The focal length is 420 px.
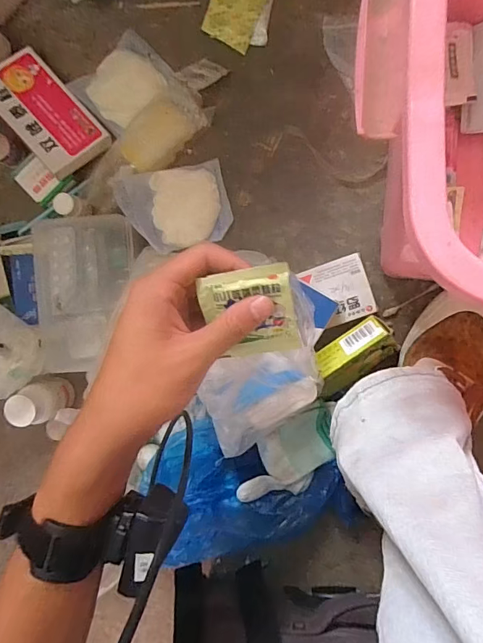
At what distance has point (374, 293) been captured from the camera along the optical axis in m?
0.493

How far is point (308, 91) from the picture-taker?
490 mm

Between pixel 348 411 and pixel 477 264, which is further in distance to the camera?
pixel 348 411

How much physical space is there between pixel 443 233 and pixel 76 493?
0.817 ft

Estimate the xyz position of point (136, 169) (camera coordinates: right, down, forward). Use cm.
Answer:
(-12.0, -17.4, 48.4)

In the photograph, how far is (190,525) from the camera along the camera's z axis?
0.448 m

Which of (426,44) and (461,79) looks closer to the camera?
(426,44)

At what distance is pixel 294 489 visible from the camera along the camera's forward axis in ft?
1.598

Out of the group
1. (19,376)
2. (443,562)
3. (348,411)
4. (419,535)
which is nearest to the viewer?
(443,562)

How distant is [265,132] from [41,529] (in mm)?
448

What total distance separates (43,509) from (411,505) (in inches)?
8.59

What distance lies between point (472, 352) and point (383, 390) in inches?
5.22

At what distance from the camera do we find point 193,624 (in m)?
0.436

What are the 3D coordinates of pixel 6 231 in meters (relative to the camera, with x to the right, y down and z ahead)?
(-0.290, -0.112, 0.524)

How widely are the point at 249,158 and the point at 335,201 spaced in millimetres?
114

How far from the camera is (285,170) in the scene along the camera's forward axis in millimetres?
501

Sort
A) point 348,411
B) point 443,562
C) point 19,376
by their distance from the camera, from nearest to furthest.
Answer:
point 443,562, point 348,411, point 19,376

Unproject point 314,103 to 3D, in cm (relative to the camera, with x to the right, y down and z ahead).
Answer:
(8.4, -25.2, 49.0)

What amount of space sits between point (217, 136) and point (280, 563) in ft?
1.734

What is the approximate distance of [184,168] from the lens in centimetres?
49.3

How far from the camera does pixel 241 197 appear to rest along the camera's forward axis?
504 mm

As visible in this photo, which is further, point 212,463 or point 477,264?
point 212,463

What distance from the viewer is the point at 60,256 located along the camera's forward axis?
0.485 meters
